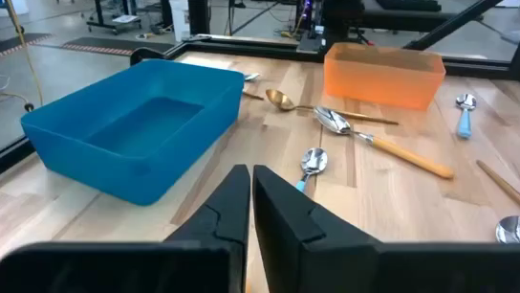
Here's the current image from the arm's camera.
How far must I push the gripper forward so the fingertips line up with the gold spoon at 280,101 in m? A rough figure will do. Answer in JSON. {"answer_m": 0.40}
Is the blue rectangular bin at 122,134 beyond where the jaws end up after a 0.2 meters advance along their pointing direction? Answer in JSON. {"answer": true}
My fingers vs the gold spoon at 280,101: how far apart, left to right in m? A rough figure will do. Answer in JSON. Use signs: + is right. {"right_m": 0.08}
